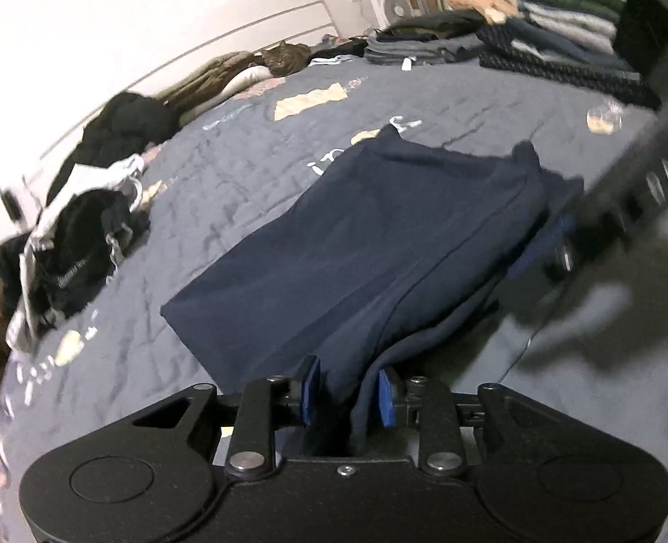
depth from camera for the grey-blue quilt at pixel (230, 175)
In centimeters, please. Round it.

54 cm.

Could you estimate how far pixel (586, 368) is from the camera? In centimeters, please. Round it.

16 cm.

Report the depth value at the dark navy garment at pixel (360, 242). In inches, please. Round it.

11 in.

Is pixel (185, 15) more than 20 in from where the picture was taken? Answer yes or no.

Yes.

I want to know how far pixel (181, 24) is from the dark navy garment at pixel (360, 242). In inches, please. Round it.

65 in.

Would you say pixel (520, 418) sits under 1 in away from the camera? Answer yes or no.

No.

